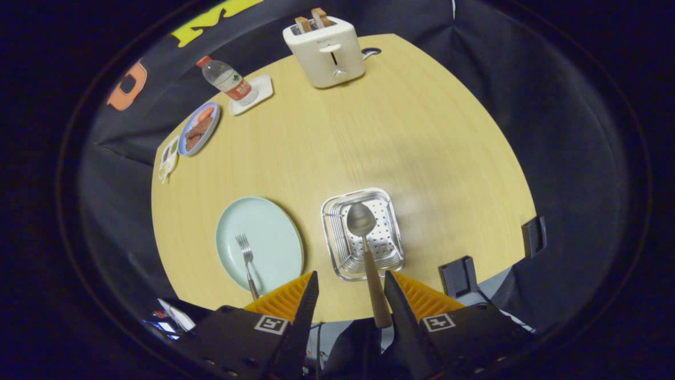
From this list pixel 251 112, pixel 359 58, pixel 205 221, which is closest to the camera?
pixel 359 58

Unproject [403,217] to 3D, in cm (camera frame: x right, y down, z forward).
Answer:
(9.9, 4.7, 26.1)

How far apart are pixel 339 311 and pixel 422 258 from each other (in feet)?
0.568

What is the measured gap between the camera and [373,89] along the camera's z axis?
325 mm

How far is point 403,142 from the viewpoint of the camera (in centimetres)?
28.8

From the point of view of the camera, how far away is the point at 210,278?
1.008 ft

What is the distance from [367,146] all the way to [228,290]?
1.479 ft

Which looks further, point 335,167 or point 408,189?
point 335,167

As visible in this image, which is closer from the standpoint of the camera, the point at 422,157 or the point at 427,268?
the point at 427,268

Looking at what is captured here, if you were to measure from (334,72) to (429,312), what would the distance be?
41.1cm

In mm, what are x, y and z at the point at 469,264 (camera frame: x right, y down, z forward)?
(199, 131, 203)

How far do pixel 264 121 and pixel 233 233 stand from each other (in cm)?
28.0

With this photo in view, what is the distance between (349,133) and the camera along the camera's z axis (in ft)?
1.020

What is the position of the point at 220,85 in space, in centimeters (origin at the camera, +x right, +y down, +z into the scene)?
(-27.2, -27.2, 27.9)

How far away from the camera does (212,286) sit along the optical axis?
302 mm

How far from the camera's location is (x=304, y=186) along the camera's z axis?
0.999 ft

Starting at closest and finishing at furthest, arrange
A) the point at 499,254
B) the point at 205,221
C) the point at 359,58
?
the point at 499,254
the point at 359,58
the point at 205,221

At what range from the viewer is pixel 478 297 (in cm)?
68.8

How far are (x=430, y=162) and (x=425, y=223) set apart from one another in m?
0.116

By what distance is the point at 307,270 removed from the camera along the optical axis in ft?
0.892

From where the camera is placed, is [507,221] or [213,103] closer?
[507,221]

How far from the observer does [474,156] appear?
25.6 centimetres

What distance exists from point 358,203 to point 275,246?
16.4 cm
